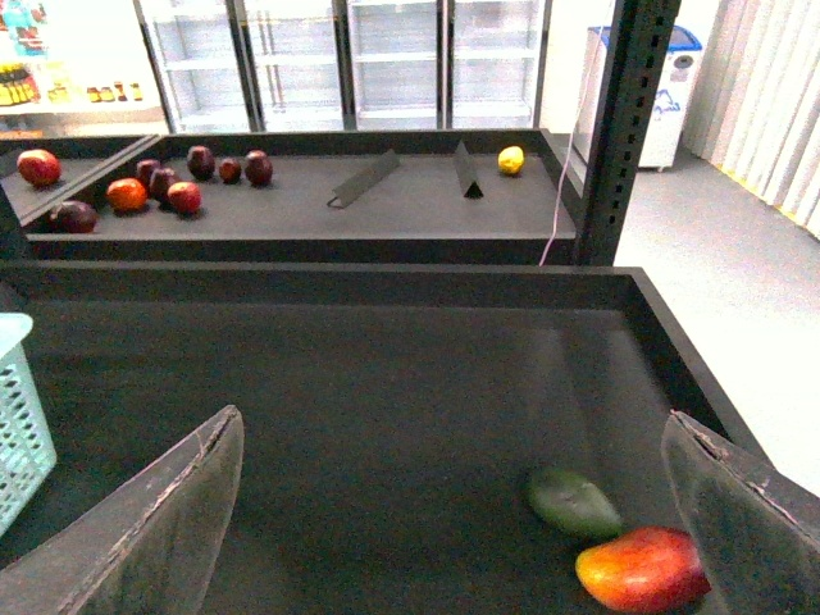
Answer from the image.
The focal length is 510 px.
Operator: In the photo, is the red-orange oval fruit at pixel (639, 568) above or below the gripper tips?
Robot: Below.
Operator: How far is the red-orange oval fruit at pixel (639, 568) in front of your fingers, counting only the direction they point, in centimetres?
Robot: Approx. 18.9 centimetres.
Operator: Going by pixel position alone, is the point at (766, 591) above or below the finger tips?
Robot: Below.
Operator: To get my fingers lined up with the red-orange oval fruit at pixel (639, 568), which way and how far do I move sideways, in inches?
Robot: Right 7.4 inches.
